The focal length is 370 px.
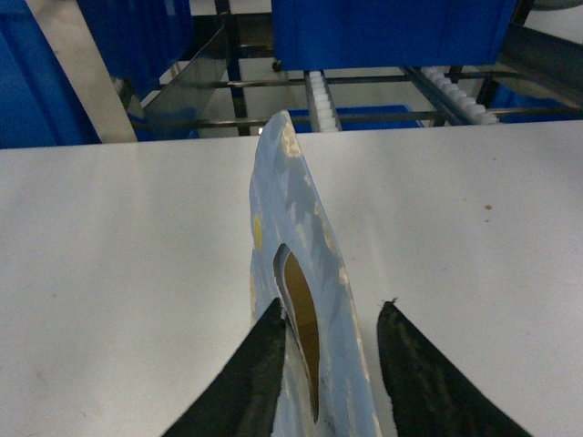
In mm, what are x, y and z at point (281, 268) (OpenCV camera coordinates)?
(-7, 15, 129)

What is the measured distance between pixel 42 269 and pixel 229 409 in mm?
279

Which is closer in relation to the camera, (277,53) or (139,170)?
(139,170)

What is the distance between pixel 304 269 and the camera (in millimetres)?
107

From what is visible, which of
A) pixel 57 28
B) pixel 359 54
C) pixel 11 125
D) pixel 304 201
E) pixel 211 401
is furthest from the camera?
pixel 359 54

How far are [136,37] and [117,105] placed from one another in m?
0.318

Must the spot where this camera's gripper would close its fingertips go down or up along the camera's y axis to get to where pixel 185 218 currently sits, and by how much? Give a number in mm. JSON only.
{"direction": "up", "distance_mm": 30}

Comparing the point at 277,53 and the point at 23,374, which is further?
the point at 277,53

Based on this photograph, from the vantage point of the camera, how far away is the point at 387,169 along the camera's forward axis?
0.328 meters

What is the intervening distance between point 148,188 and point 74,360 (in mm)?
153

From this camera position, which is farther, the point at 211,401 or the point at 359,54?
the point at 359,54

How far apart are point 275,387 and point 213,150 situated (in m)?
0.302

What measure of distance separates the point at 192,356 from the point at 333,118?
0.406m

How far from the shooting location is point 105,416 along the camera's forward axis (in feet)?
0.675

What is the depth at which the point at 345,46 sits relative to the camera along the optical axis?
70.6cm

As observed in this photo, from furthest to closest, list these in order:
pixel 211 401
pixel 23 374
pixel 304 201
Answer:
pixel 23 374, pixel 304 201, pixel 211 401

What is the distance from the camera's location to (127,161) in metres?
0.348

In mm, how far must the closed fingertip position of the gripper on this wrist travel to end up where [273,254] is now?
40

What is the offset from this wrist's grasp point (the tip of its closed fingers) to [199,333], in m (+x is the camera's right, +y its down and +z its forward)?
(-0.075, 0.047, 0.134)

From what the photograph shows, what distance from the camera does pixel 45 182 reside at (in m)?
0.334

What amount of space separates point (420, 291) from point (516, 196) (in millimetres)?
132

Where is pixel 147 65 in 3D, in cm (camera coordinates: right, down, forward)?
(-26.6, -28.0, 62.7)

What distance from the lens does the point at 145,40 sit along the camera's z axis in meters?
0.624

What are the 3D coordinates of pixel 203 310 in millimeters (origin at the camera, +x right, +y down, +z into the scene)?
(-66, 57, 246)

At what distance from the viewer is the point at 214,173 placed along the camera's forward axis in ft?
1.093

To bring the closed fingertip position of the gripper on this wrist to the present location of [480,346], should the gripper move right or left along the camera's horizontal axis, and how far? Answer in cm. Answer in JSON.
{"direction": "right", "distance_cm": 10.1}

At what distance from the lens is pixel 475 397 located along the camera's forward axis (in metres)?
0.067
